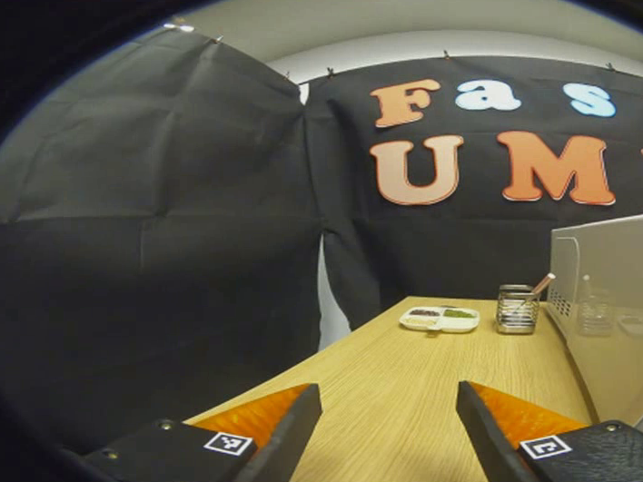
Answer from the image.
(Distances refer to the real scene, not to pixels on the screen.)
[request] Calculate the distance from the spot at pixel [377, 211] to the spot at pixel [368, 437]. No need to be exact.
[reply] 90 centimeters
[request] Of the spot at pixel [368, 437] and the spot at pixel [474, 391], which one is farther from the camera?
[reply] the spot at pixel [368, 437]
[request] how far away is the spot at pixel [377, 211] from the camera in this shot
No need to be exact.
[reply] 104 centimeters
